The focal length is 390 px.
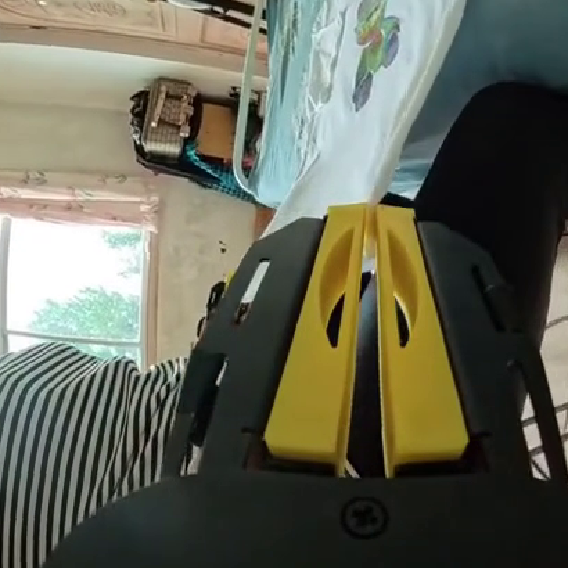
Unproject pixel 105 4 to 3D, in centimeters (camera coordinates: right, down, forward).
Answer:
(-134.3, -181.4, 212.4)

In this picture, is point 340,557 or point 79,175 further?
point 79,175

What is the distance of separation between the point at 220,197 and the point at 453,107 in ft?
13.647

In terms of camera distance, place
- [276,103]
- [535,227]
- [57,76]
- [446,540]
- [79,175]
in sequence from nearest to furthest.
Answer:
[446,540], [535,227], [276,103], [57,76], [79,175]

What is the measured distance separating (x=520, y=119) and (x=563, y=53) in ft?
0.355

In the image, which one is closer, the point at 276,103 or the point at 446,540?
the point at 446,540

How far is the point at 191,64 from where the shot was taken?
118.28 inches

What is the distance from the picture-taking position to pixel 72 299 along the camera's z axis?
4.465 m

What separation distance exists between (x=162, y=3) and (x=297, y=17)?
132.0 cm

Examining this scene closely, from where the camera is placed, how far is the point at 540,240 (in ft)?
1.217

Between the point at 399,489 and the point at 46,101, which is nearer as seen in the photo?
the point at 399,489

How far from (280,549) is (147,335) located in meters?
4.792

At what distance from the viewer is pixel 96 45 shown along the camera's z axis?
8.925ft

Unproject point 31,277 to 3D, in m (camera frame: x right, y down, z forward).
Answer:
(-3.098, 0.035, 4.318)

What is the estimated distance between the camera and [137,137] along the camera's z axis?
3344 millimetres

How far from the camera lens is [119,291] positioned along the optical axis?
14.944 feet

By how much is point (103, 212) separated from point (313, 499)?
461.5 cm

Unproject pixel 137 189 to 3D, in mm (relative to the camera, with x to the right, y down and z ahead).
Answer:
(-1668, -999, 4174)

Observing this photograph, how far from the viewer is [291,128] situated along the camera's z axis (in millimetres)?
1340

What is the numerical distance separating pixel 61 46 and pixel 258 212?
8.792ft

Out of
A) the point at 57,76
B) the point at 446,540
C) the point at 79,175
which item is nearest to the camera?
the point at 446,540

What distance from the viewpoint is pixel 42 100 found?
3.795 metres

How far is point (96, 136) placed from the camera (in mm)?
4036
